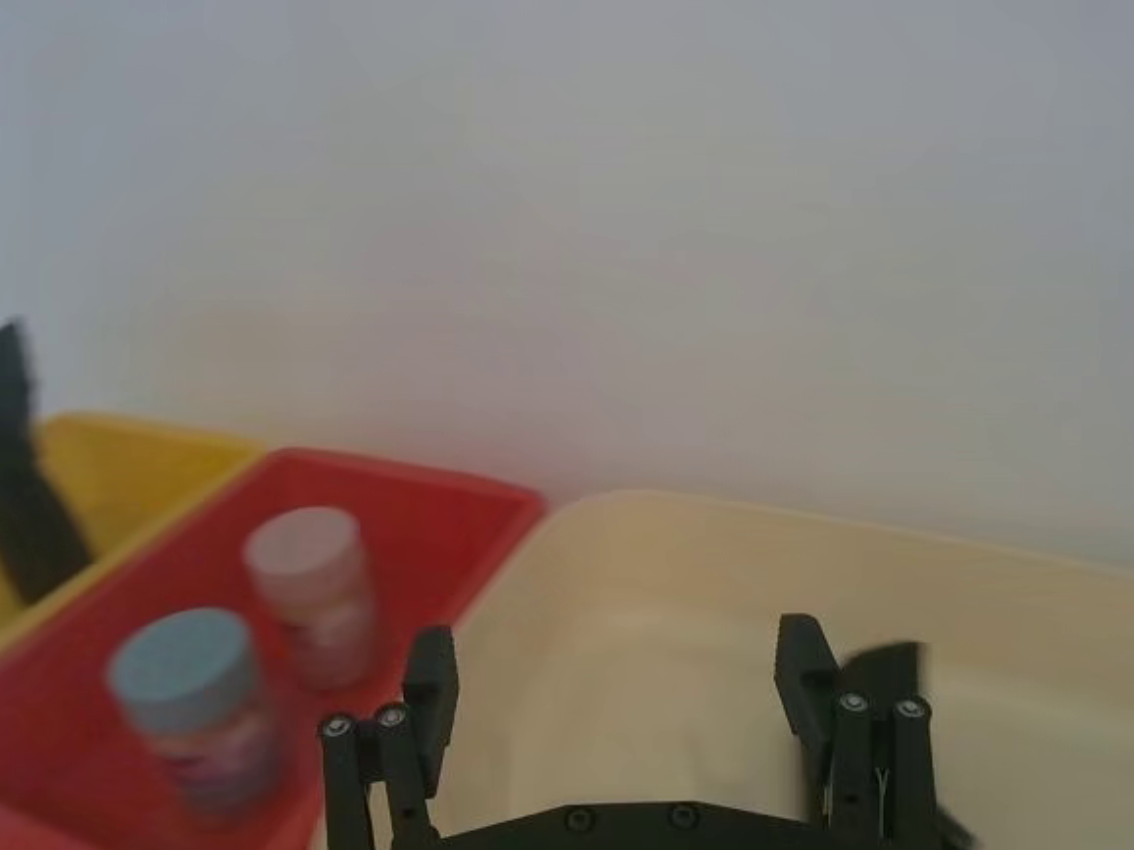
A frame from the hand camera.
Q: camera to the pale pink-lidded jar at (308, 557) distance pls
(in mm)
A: 352 mm, roughly.
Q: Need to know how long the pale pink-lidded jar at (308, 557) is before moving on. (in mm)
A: Estimated 90 mm.
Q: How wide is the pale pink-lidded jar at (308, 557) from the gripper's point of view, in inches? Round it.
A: The pale pink-lidded jar at (308, 557): about 2 in.
